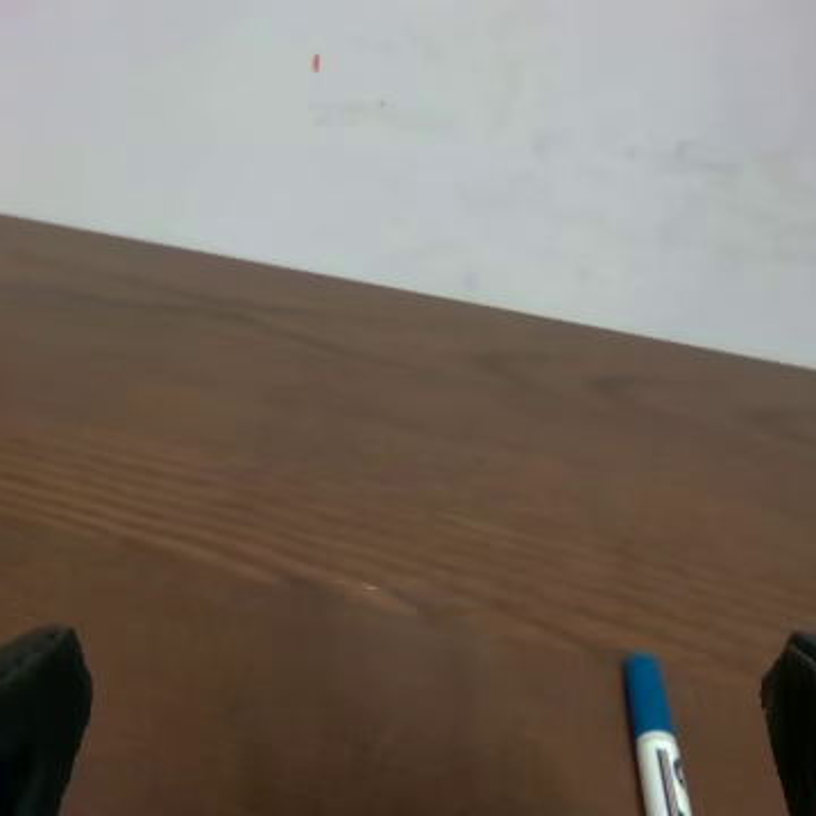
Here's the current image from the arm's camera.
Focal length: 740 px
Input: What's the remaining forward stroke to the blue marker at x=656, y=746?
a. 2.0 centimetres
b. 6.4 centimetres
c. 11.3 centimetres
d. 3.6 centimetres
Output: c
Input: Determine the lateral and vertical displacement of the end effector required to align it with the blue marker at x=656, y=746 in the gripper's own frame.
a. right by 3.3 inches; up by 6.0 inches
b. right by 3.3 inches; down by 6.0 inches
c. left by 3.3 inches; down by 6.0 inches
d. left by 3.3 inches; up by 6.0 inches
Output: b
